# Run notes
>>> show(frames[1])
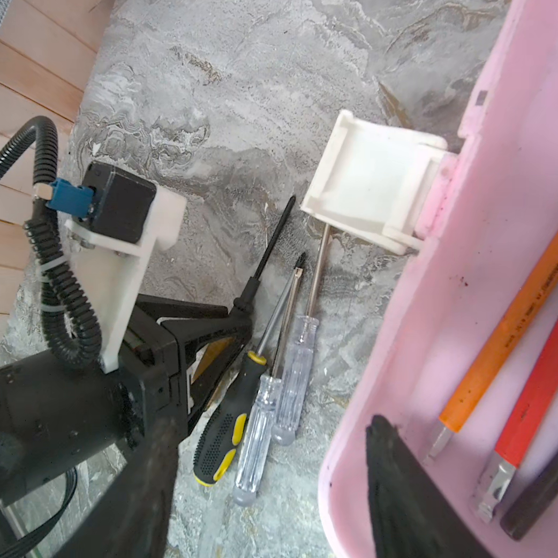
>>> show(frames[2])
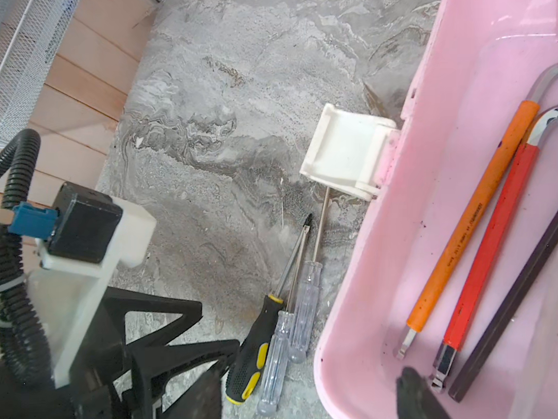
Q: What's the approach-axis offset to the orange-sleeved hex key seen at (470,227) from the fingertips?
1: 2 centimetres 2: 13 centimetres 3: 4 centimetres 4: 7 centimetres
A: 2
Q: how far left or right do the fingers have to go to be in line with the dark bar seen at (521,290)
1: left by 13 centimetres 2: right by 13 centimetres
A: 2
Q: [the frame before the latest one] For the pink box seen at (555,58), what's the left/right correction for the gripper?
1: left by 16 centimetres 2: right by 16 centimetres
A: 2
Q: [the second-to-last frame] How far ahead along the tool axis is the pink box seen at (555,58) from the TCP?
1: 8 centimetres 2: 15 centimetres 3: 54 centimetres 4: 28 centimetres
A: 2
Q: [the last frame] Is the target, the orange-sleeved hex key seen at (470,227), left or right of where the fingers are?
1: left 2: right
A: 2
